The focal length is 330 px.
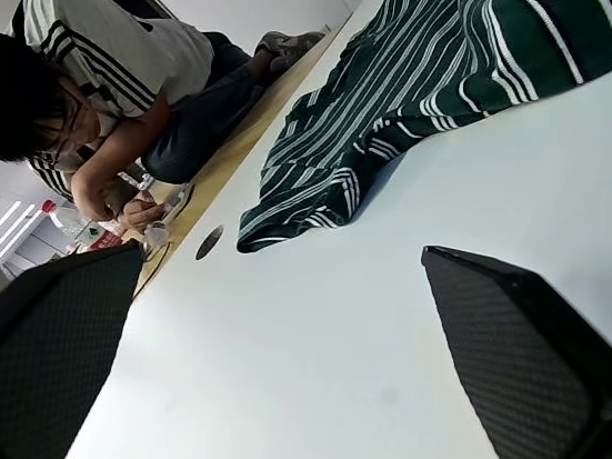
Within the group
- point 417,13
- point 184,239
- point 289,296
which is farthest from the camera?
point 184,239

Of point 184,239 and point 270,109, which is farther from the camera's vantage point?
point 270,109

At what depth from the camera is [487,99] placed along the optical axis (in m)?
0.182

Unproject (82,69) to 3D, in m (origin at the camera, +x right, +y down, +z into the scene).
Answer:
(-0.460, -0.329, 0.681)

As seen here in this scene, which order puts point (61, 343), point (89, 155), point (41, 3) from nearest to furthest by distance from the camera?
point (61, 343) → point (41, 3) → point (89, 155)

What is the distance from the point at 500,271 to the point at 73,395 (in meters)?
0.086

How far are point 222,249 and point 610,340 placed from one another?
0.993ft

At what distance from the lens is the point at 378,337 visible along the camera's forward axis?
0.141 meters

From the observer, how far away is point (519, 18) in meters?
0.159

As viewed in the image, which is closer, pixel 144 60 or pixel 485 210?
pixel 485 210

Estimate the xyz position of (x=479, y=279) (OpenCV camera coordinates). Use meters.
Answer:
(0.034, 0.010, 0.068)

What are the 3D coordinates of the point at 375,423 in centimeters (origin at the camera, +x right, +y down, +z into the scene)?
(2.5, 6.9, 11.9)

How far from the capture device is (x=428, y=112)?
0.203 m

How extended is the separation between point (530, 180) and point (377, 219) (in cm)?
7.4

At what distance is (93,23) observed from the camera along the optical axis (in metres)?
0.665

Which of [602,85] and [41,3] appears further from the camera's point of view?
[41,3]

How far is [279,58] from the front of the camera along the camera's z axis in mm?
912

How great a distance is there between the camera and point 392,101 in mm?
267

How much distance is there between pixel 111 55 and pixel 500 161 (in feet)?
2.646

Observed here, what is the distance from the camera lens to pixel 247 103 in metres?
0.892

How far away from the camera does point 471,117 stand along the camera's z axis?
19.3 centimetres

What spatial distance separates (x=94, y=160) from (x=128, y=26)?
310 millimetres

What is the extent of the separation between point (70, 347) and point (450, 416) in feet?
0.346
